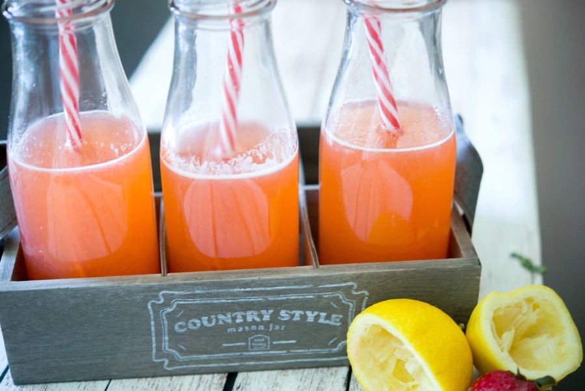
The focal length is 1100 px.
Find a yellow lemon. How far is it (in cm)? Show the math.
Position in the image: (408, 348)
Edges: (347, 335), (472, 361)
Apparent size = sqrt((472 - 347)^2 + (361 - 335)^2) = 128 px
True size ≈ 5.9 cm
Depth = focal length * true size / apparent size = 1100 * 5.9 / 128 = 50.7 cm
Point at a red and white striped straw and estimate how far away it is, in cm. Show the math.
Position in the image: (231, 84)
Edges: (226, 155), (238, 5)
Apparent size = sqrt((238 - 226)^2 + (155 - 5)^2) = 150 px
True size ≈ 6.9 cm
Depth = focal length * true size / apparent size = 1100 * 6.9 / 150 = 50.6 cm
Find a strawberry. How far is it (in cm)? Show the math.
Position in the image: (503, 382)
Edges: (474, 382), (535, 383)
Apparent size = sqrt((535 - 474)^2 + (383 - 382)^2) = 61 px
True size ≈ 2.7 cm
Depth = focal length * true size / apparent size = 1100 * 2.7 / 61 = 48.7 cm
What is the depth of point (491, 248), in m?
0.647
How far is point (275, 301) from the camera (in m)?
0.518
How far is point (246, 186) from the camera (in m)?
0.518
